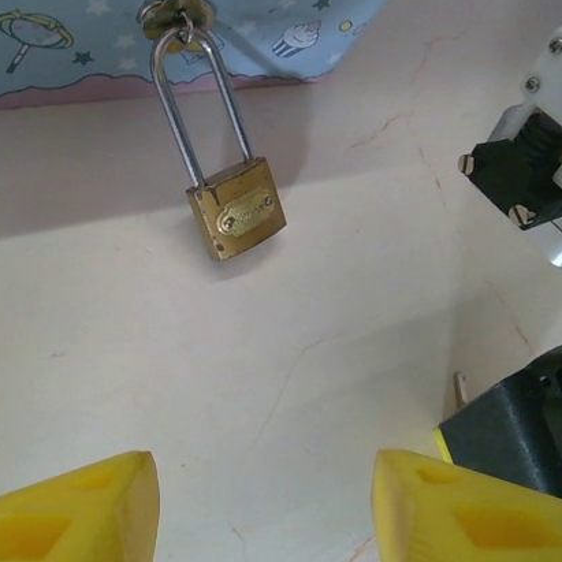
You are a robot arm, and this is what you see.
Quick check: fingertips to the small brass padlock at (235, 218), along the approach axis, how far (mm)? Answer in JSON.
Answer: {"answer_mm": 100}
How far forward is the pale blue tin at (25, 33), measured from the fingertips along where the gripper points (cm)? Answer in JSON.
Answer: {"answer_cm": 9.3}
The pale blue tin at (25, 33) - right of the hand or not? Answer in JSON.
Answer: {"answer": false}
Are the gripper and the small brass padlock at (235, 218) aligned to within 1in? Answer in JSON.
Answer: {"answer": true}
